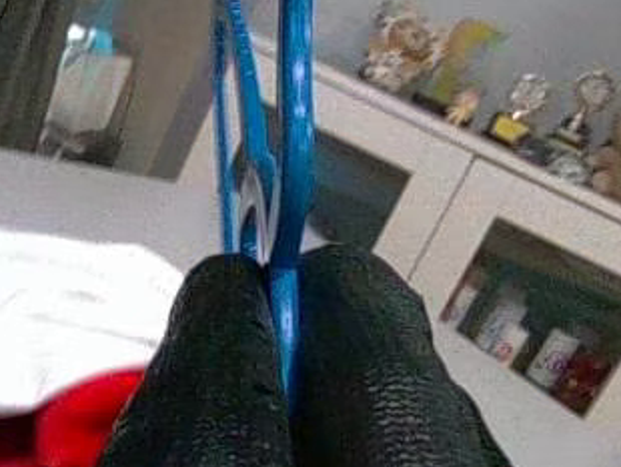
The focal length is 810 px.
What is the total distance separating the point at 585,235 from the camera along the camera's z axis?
1175 millimetres

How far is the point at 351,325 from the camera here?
77mm

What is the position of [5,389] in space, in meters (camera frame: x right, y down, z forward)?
(-0.109, 0.056, 0.279)

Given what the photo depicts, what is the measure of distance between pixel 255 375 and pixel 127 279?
1.134 ft

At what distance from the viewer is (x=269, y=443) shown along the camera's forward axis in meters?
0.062

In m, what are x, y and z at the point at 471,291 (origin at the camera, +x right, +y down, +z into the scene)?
(0.240, 0.088, 1.274)

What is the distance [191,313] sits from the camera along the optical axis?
77 millimetres

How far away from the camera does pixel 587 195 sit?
116.7 cm

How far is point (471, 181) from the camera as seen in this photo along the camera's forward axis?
1179 millimetres

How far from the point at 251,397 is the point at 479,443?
0.062 ft

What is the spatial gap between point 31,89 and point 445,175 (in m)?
0.803

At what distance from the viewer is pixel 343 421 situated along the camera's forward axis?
0.221 feet

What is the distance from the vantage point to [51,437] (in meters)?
0.261

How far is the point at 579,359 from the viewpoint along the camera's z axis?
4.197 feet

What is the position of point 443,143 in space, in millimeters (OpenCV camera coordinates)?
(184, -128, 1174)

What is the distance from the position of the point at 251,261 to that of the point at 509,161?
112.2 centimetres

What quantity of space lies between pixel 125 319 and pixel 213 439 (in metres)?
0.266
